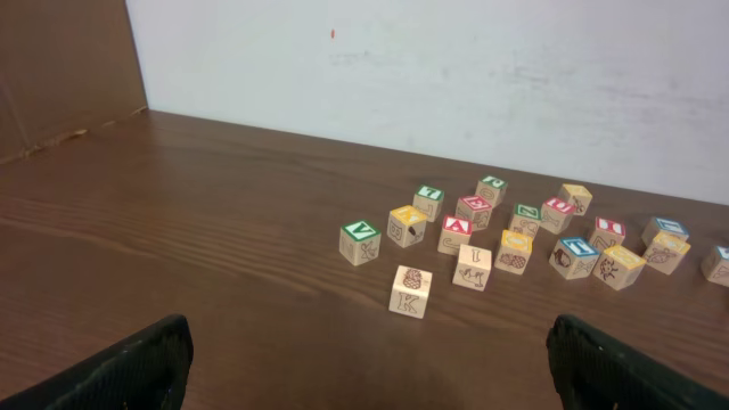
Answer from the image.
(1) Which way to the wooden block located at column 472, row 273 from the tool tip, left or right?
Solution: right
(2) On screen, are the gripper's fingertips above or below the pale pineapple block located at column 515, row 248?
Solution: below
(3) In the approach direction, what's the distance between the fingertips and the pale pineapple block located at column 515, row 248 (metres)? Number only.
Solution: 0.239
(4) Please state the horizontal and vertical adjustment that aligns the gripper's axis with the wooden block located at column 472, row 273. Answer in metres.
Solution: 0.098 right, then 0.137 down
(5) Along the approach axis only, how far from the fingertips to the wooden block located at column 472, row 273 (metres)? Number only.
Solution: 0.211
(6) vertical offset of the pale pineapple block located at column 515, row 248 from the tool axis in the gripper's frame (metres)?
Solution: 0.128 down
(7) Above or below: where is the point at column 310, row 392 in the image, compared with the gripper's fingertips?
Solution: below
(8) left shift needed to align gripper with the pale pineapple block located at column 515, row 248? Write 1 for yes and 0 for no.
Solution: 0
